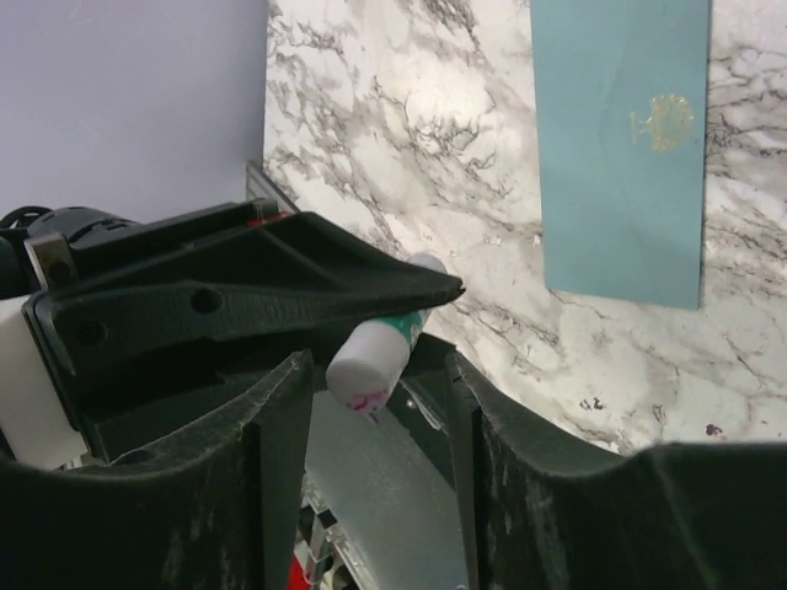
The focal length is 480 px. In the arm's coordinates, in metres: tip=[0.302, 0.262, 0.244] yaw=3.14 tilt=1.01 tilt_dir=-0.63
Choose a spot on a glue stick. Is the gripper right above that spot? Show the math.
Glue stick: pixel (364, 371)
Spot straight below the gripper: (378, 361)
Gap right in the image ≈ 0.006 m, ignoring height (the point only appears left of the landing spot because of the viewpoint)
Gap up in the image ≈ 0.002 m
Image right, in the arm's axes = (cos(yaw), sin(yaw)) = (cos(3.14), sin(3.14)) = (-1.000, 0.002)
Image up, in the arm's axes = (-sin(yaw), cos(yaw)) = (-0.002, -1.000)
Move = gap right · image right + gap up · image up = 0.006 · (-1.000, 0.002) + 0.002 · (-0.002, -1.000) = (-0.006, -0.002) m
New position = tip + move = (0.302, 0.262) + (-0.006, -0.002) = (0.296, 0.260) m
Distance to move = √((-0.006)² + (-0.002)²) = 0.006 m
Lined up (within 0.02 m)? 0.006 < 0.02, so yes
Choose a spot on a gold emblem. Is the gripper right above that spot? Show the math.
Gold emblem: pixel (668, 125)
Spot straight below the gripper: (378, 361)
Gap right in the image ≈ -0.028 m, ignoring height (the point only appears right of the landing spot because of the viewpoint)
Gap up in the image ≈ 0.066 m
Image right, in the arm's axes = (cos(yaw), sin(yaw)) = (cos(3.14), sin(3.14)) = (-1.000, 0.002)
Image up, in the arm's axes = (-sin(yaw), cos(yaw)) = (-0.002, -1.000)
Move = gap right · image right + gap up · image up = -0.028 · (-1.000, 0.002) + 0.066 · (-0.002, -1.000) = (0.028, -0.066) m
New position = tip + move = (0.302, 0.262) + (0.028, -0.066) = (0.330, 0.196) m
Distance to move = √(0.028² + (-0.066)²) = 0.072 m
Lined up (within 0.02 m)? 0.072 ≥ 0.02, so no
